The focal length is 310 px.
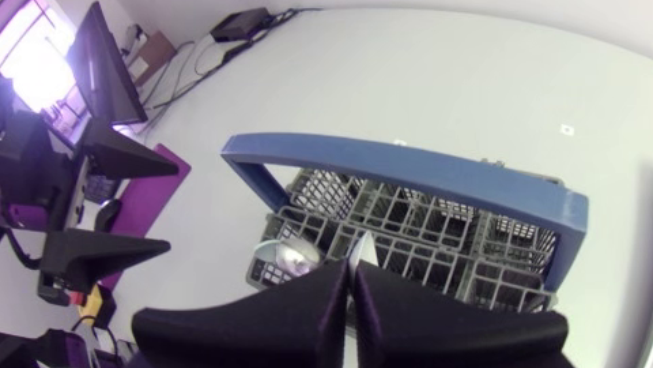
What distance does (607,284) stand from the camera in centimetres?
19.9

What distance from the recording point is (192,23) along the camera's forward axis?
136.4 centimetres

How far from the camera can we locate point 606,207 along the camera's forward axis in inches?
9.29

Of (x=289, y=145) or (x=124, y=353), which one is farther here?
(x=124, y=353)

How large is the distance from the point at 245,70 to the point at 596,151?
0.766 meters

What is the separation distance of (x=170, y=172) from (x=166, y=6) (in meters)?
1.658

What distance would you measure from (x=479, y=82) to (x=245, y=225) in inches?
16.14

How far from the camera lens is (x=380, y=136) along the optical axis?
1.403 ft

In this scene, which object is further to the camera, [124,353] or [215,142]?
[215,142]

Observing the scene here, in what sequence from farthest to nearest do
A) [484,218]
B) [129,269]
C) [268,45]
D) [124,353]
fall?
[268,45], [129,269], [124,353], [484,218]

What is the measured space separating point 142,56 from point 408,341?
2283mm

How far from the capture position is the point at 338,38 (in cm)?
64.2

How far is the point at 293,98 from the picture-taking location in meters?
0.571

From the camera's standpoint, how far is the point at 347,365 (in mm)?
276

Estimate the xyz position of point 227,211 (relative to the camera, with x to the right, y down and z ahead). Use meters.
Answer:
(-0.157, 0.044, 0.474)

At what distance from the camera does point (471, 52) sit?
45.0 centimetres

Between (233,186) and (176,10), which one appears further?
(176,10)

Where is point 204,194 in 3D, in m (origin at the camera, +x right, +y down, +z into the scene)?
(-0.220, 0.018, 0.529)

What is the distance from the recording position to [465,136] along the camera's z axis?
36.8 cm

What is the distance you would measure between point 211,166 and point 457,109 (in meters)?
0.442

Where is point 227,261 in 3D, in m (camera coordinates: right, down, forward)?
(-0.143, 0.109, 0.420)

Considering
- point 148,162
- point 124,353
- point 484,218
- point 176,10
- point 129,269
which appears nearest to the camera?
point 484,218

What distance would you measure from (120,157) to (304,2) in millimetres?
803
